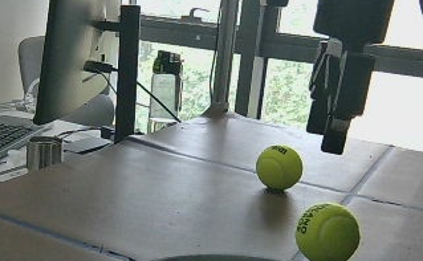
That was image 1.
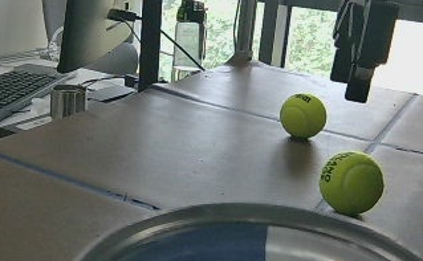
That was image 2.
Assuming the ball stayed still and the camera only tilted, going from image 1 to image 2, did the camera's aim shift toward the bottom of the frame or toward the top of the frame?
Toward the bottom of the frame
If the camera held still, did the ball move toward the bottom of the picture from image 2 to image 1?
Yes
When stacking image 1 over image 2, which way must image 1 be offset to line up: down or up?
Up
